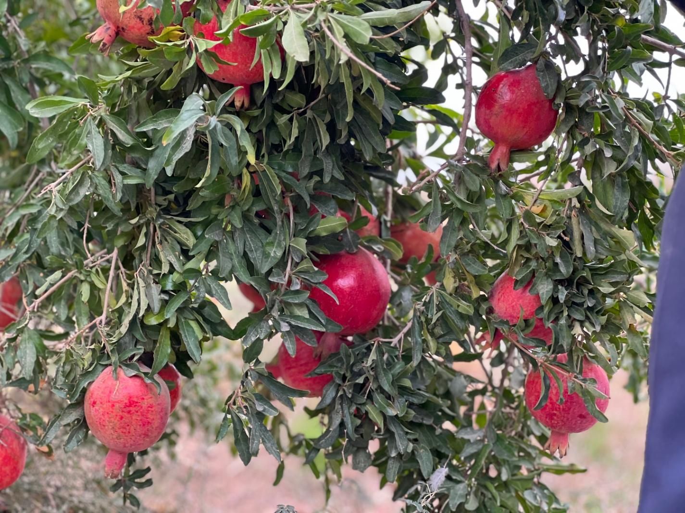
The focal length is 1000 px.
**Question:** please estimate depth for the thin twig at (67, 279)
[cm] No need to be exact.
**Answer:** Roughly 105 centimeters from the viewpoint.

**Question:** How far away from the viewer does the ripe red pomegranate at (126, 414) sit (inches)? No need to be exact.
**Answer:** The camera is 38 inches from the ripe red pomegranate at (126, 414).

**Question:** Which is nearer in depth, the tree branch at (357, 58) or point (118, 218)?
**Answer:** It's the tree branch at (357, 58).

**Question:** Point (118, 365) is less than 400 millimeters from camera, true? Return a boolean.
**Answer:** false

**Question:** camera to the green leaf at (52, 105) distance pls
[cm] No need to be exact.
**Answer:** Approximately 97 centimeters.

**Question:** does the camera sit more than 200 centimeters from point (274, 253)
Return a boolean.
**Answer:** false

